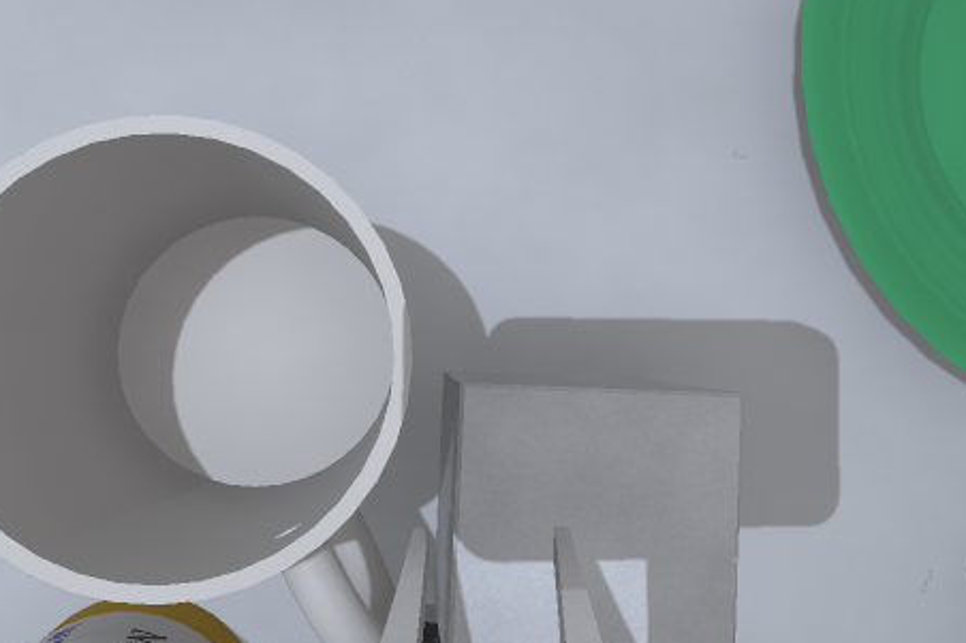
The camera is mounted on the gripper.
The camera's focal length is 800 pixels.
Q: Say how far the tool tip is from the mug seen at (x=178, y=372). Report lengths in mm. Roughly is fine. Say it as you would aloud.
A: one hundred nine millimetres
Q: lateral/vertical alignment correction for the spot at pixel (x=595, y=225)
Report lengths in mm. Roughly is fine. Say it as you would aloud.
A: thirty millimetres to the right, then seventeen millimetres up
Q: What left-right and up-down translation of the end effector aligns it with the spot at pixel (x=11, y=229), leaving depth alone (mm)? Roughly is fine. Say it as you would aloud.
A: eighty-three millimetres to the left, then fifty-five millimetres up
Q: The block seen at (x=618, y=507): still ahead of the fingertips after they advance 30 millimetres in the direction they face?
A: nope
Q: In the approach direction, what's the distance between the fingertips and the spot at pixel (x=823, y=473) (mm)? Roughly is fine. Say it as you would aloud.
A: seventy-five millimetres
